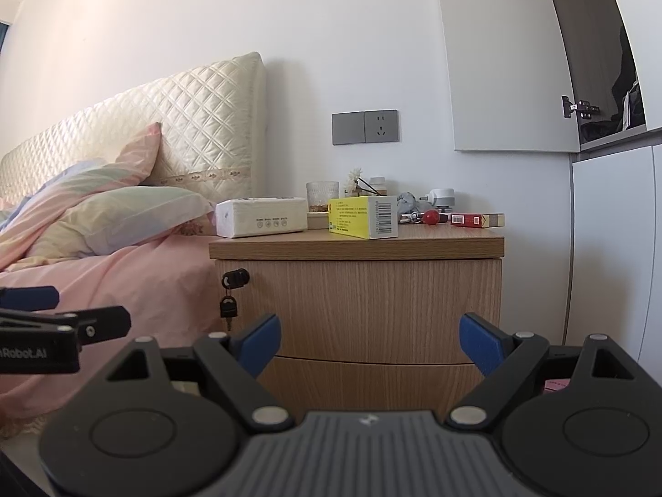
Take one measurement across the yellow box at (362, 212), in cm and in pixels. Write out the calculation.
Actual size ≈ 5.2 cm
Edges: (362, 196), (362, 238)
Size in the image = 238 − 196 = 42 px
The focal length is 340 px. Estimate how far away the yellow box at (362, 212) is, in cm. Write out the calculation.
Depth = focal length × actual size ÷ size in the image = 340 × 5.2 ÷ 42 = 42.1 cm
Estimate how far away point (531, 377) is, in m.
0.07
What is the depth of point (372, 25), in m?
0.82
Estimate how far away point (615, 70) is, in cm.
70.2
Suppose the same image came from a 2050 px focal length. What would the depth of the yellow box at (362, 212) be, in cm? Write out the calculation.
Depth = focal length × actual size ÷ size in the image = 2050 × 5.2 ÷ 42 = 253.8 cm
